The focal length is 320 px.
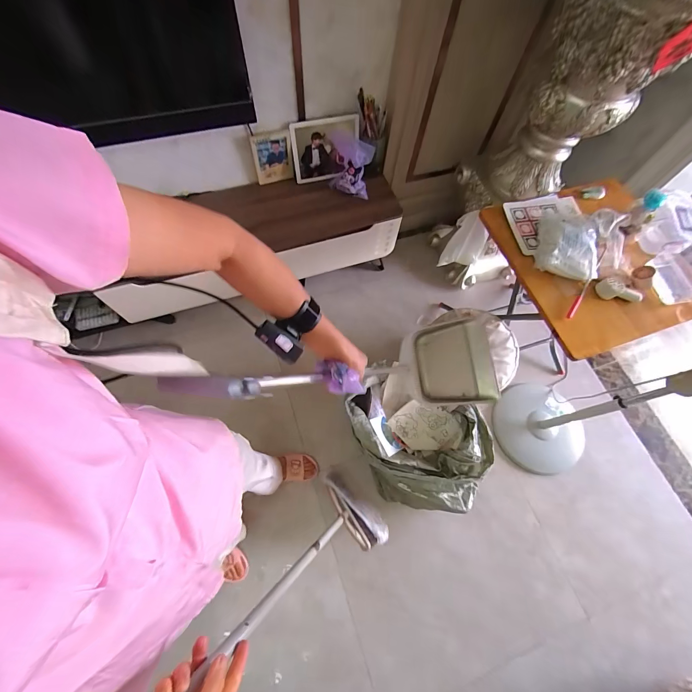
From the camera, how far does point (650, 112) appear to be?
1151mm

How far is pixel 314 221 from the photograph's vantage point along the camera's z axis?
136.3 cm

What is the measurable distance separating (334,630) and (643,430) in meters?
1.65

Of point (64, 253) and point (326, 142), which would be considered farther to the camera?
point (326, 142)

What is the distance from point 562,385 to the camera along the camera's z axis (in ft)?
5.17

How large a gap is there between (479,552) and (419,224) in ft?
5.54

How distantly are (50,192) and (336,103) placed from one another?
1383mm

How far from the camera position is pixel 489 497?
4.636ft

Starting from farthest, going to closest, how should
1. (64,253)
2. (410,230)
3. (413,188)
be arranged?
(410,230) → (413,188) → (64,253)

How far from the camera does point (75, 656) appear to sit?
25.2 centimetres

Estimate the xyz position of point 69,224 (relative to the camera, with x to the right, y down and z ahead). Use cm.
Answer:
(-17.0, -7.5, 19.6)

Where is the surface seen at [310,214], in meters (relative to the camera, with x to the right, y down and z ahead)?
(-0.152, -0.558, 1.360)

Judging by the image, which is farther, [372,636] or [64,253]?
[372,636]

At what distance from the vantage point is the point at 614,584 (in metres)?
1.29

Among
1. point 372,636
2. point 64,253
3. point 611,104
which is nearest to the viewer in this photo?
point 64,253

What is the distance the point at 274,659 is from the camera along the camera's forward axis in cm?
122.0

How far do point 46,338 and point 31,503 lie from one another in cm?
10.1

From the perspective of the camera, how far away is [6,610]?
0.14 metres

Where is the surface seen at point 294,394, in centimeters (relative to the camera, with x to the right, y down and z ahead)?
(-23.9, 22.7, 148.7)

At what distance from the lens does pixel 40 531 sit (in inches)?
6.29

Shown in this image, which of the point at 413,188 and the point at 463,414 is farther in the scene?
the point at 413,188

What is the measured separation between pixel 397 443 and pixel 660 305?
951 millimetres

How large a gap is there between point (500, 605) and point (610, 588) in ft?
1.58
